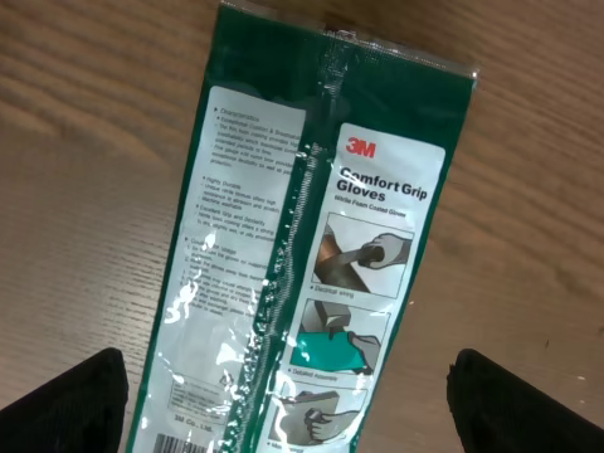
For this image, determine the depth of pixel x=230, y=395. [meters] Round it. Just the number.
0.23
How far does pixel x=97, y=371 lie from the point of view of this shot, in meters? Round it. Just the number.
0.08
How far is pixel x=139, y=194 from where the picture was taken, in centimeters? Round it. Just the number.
22
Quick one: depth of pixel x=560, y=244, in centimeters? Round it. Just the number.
26
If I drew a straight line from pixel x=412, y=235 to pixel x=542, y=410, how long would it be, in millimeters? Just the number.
165
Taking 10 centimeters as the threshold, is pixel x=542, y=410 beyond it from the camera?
no
